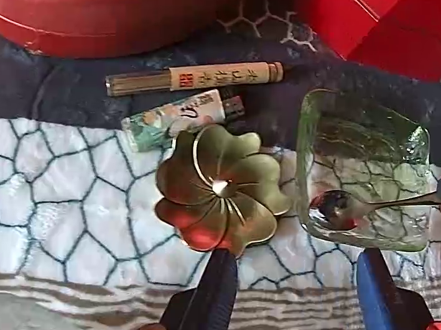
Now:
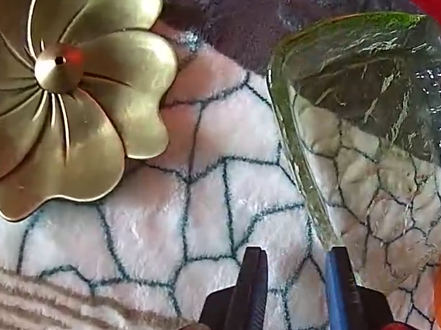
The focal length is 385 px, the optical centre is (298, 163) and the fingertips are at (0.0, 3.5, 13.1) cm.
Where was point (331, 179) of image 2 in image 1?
[371, 194]
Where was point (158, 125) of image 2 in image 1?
[283, 196]
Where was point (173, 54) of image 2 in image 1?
[275, 160]
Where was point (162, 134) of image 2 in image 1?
[286, 200]
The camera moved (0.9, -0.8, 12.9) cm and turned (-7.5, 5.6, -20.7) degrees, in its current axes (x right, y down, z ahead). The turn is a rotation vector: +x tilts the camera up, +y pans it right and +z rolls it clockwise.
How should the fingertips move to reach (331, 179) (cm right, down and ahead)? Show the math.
In image 1: (371, 194)
Lens distortion: small
Corrected for the turn = (371, 194) rotated by (7.5, -5.6, 20.7) degrees = (327, 161)
Parallax in y = 161 - 179 = -18 px
Pixels from centre = 161 - 163 = -2 px
Depth = (focal length * move down - pixels from centre * move ahead) / parallax = (385 * (-0.8) - (-2) * 12.9) / (-18) = (-308 - (-25.8)) / (-18) = -282.2 / (-18) = 15.7 cm
Right of the camera = (x - centre x) * depth / focal length = (331 - 298) * 15.7 / 385 = 1.3 cm
Down from the camera = (y - centre y) * depth / focal length = (179 - 163) * 15.7 / 385 = 0.7 cm
From the fingertips = (right, down, depth) - fingertips = (1.3, 0.7, 15.7) - (0.0, 3.5, 13.1) = (1.3, -2.8, 2.6) cm
Between the fingers? no
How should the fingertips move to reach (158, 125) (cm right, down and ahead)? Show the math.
In image 1: (283, 196)
Lens distortion: small
Corrected for the turn = (283, 196) rotated by (7.5, -5.6, 20.7) degrees = (244, 132)
Parallax in x = 244 - 158 = 86 px
Pixels from centre = 244 - 298 = -54 px
Depth = (focal length * move right - pixels from centre * move ahead) / parallax = (385 * 0.9 - (-54) * 12.9) / 86 = (346.5 - (-696.6)) / 86 = 1043.1 / 86 = 12.1 cm
Right of the camera ≈ -4.6 cm
Down from the camera ≈ -1.2 cm
From the fingertips = (right, down, depth) - fingertips = (-4.6, -1.2, 12.1) - (0.0, 3.5, 13.1) = (-4.6, -4.7, -1.0) cm
Between the fingers? no
